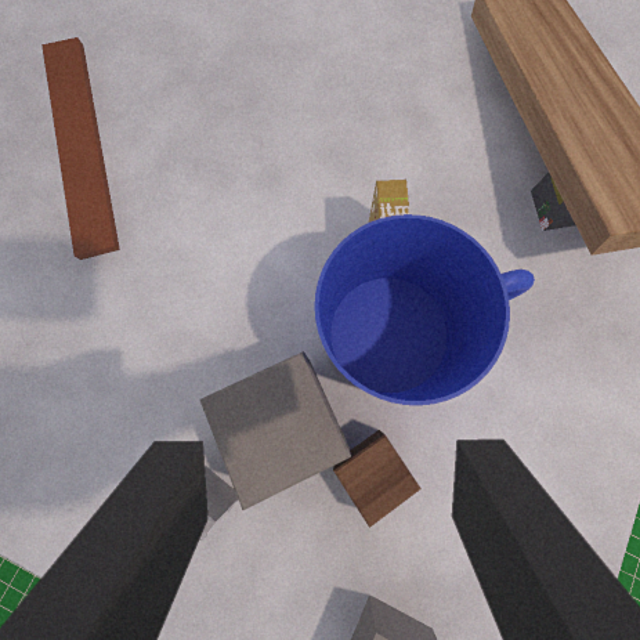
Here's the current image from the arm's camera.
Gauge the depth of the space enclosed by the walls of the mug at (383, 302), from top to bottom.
~8 centimetres
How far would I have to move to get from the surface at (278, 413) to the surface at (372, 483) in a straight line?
~6 centimetres
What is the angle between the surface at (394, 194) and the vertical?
~90°
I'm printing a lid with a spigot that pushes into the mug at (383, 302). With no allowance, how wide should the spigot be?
~8 centimetres
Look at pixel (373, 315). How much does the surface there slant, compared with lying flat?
~0°
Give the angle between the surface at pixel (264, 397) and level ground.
~0°
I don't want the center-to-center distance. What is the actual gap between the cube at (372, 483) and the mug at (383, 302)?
~2 centimetres
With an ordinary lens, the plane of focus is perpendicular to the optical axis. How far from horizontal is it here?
~11°
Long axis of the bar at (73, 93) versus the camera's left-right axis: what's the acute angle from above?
~75°
